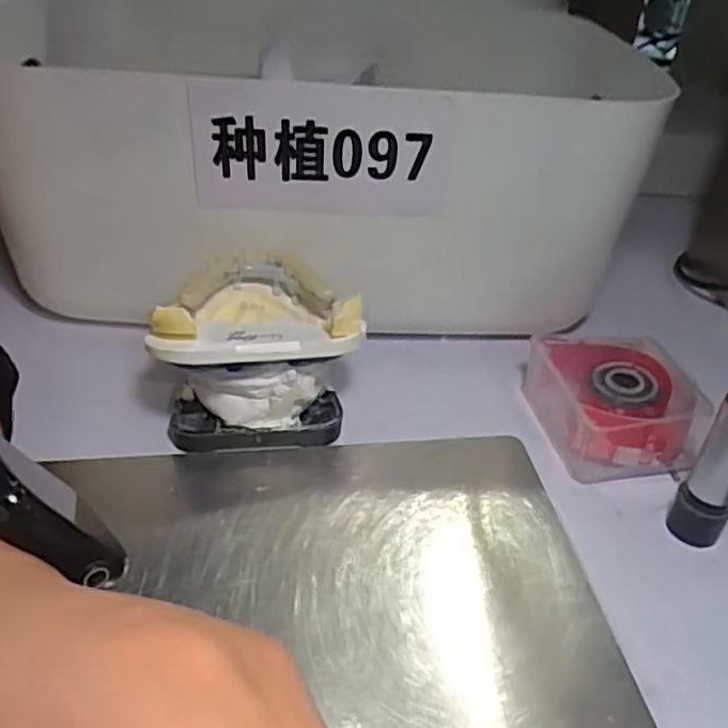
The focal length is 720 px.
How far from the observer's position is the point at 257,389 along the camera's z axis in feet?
0.90

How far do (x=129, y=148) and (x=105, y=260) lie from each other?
0.212ft

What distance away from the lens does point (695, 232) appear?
0.44 meters

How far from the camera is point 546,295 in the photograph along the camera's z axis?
34.2 centimetres

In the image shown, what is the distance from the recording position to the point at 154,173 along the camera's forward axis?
0.28 metres

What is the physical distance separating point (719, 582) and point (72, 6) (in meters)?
0.41

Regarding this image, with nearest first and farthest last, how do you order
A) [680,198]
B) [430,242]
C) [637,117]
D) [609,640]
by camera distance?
[609,640], [637,117], [430,242], [680,198]

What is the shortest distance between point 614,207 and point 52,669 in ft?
0.94

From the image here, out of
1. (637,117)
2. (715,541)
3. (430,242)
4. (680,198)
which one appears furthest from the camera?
(680,198)

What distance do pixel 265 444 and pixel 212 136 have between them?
121mm

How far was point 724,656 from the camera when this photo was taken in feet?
0.73

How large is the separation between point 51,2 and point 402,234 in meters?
0.25

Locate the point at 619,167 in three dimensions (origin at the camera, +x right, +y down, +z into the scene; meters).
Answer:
(0.106, -0.082, 0.298)

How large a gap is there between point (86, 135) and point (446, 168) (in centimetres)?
13.6

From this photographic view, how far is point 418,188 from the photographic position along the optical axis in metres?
0.29

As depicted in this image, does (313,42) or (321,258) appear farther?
(313,42)

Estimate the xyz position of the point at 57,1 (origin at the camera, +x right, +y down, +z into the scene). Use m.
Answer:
(-0.164, -0.194, 0.391)

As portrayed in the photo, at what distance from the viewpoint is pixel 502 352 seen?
34.8cm

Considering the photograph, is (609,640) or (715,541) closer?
(609,640)

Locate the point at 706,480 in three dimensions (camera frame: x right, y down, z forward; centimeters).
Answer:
(11.7, 4.0, 24.4)

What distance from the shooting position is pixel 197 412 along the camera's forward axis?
0.29m

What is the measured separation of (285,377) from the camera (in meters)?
0.27

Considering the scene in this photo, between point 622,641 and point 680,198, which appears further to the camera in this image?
point 680,198
